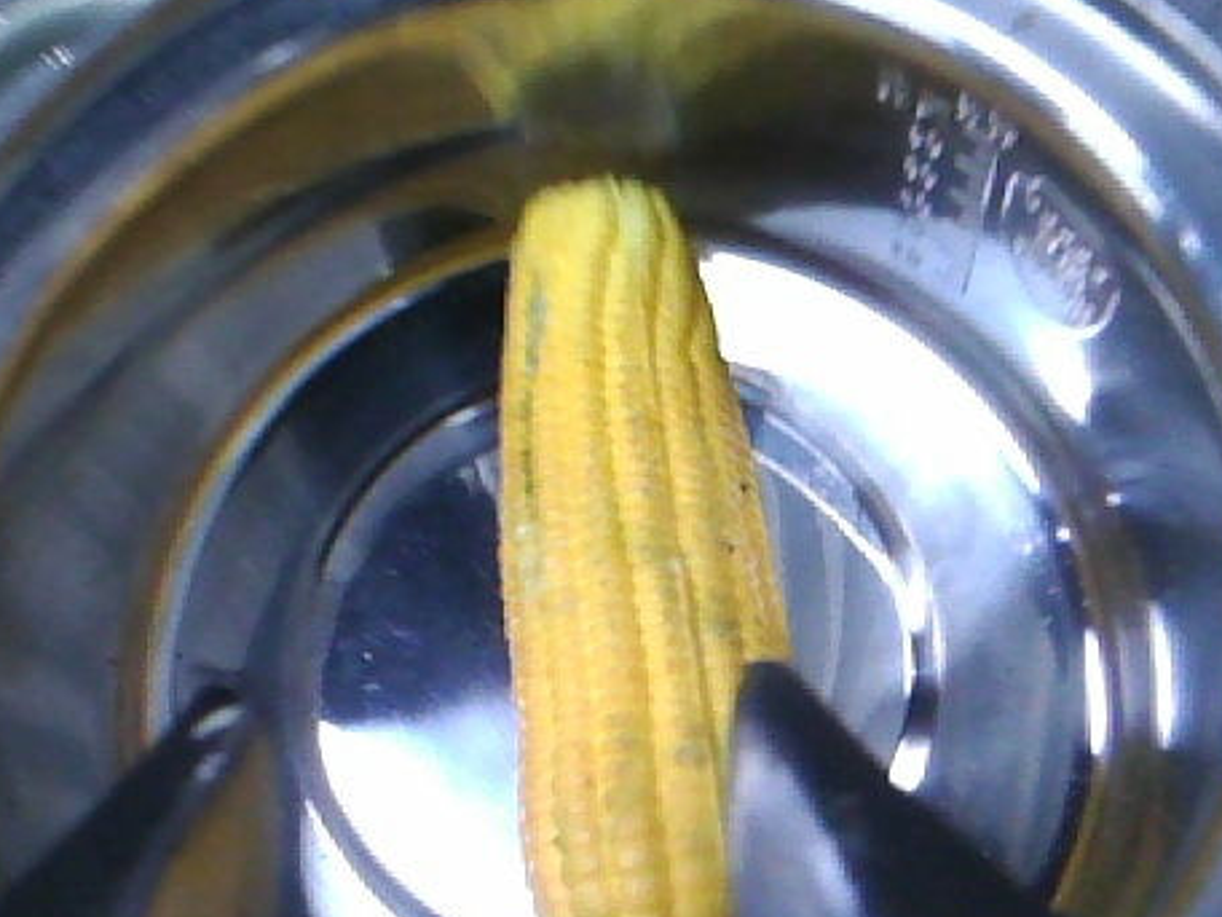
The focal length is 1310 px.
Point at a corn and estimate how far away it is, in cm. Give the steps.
Pixel: (639, 591)
Opposite edges: (503, 597), (773, 577)
Size in pixels = sqrt((773 - 503)^2 + (597 - 577)^2) = 271 px
Physical size: about 4.5 cm
Depth = focal length * physical size / size in pixels = 1310 * 4.5 / 271 = 21.8 cm
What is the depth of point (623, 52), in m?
0.23
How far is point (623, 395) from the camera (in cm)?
22.4
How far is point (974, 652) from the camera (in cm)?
24.8
